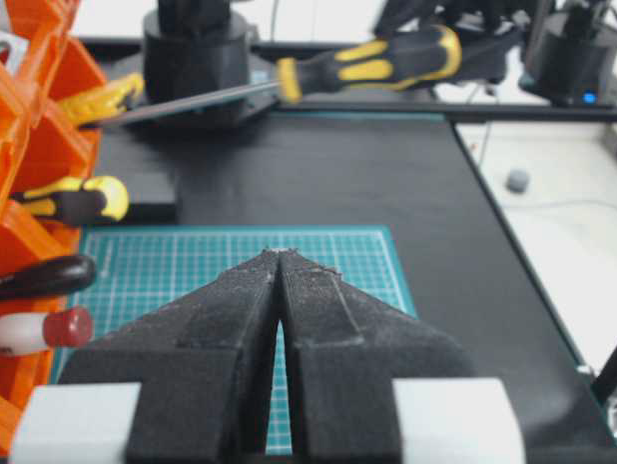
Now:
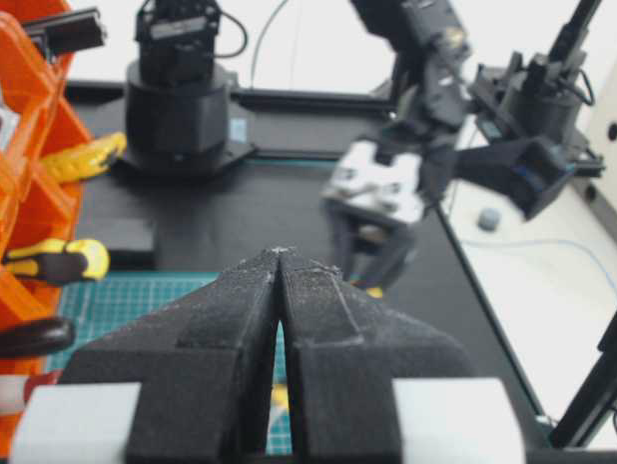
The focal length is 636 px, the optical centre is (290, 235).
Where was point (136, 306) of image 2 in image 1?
[159, 260]
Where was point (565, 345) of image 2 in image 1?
[599, 307]
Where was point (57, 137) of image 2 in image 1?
[71, 79]
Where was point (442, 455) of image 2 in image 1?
on the gripper
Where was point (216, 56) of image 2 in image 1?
[233, 1]
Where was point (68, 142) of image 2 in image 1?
[83, 85]
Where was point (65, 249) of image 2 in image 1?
[82, 186]
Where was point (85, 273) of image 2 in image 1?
[104, 211]
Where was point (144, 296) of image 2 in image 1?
[167, 250]
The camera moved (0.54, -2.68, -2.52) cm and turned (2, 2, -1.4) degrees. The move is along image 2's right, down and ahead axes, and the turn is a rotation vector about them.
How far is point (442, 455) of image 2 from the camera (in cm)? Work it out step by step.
Same point in image 1: it moves with the camera, so can't triangulate
Depth ≈ 4.7 cm
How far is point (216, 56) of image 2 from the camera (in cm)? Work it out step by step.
Same point in image 1: (233, 1)
Lens distortion: small
Corrected for the turn = (233, 1) rotated by (-2, -2, 1.4) degrees = (217, 24)
Parallax in y = 24 - 56 = -32 px
Pixels from centre = 24 - 235 = -211 px
Depth = (focal length * move down - pixels from centre * move ahead) / parallax = (636 * (-2.68) - (-211) * (-2.52)) / (-32) = (-1704.48 - 531.72) / (-32) = -2236.2 / (-32) = 69.9 cm
